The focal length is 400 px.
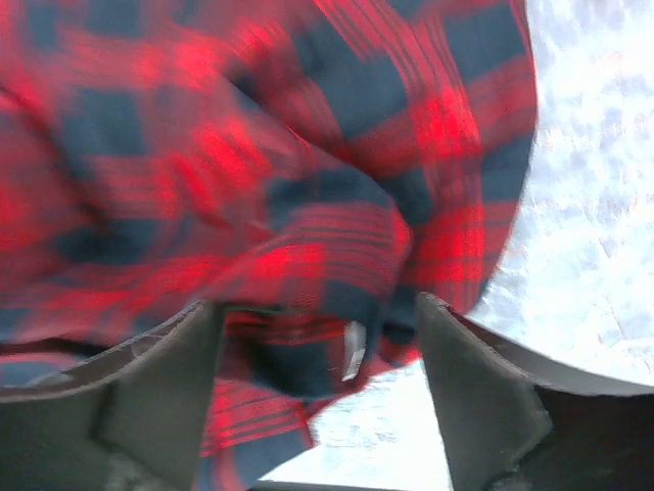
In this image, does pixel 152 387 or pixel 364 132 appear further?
pixel 364 132

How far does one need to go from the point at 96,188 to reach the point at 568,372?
26.3 centimetres

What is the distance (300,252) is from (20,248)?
0.15 meters

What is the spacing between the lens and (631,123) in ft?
0.79

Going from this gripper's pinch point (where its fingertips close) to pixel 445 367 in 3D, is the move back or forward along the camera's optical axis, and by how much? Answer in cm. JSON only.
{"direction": "back", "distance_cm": 3.4}

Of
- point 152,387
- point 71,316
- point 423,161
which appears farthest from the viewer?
point 423,161

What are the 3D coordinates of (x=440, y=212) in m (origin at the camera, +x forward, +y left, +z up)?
(0.234, -0.068, 0.020)

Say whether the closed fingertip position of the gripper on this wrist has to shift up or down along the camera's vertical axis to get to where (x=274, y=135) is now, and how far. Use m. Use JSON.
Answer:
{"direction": "up", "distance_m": 0.077}

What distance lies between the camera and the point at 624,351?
245 mm

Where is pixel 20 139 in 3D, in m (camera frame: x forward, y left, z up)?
(0.235, 0.181, 0.064)

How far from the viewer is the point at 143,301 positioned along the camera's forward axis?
0.21 meters

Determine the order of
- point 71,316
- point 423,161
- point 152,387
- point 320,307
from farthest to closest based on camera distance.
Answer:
1. point 423,161
2. point 71,316
3. point 320,307
4. point 152,387

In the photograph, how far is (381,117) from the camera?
0.23 meters

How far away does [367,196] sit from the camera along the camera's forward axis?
20.5cm

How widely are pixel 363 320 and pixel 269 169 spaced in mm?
89

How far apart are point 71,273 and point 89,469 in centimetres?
19.3

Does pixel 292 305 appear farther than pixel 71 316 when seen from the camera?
No

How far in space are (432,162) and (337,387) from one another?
0.466 ft

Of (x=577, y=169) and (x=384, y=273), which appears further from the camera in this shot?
(x=577, y=169)

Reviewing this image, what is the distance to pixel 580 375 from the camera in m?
0.07

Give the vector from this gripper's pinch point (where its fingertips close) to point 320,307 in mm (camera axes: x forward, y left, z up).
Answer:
(31, 0, -7)

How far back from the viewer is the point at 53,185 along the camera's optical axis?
234mm

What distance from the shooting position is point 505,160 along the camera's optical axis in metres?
0.23

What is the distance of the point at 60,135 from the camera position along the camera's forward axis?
24.2 centimetres

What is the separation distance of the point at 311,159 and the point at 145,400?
14.7cm

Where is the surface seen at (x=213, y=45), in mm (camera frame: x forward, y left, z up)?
(235, 66, 119)

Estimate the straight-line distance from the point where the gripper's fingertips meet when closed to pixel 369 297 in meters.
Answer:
0.04
